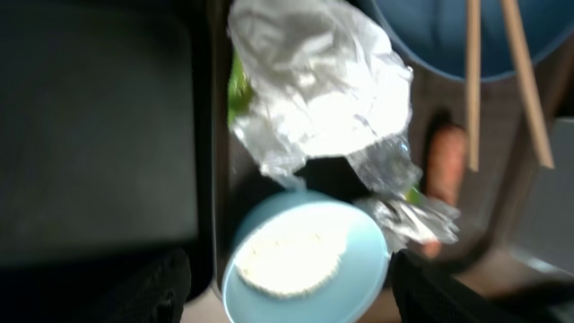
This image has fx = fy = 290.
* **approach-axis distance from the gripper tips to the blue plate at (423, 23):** 164 millimeters.
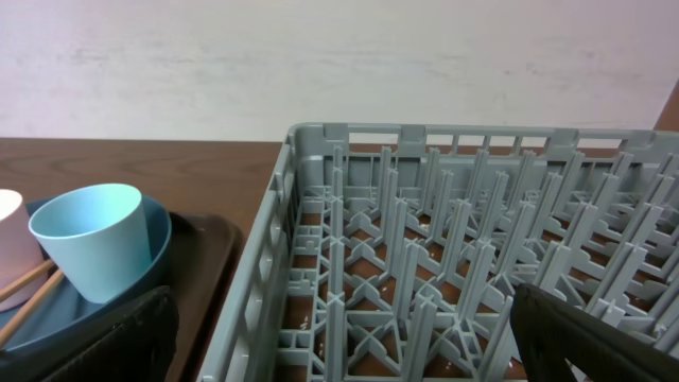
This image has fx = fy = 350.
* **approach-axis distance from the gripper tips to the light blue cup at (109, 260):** 147 millimeters.
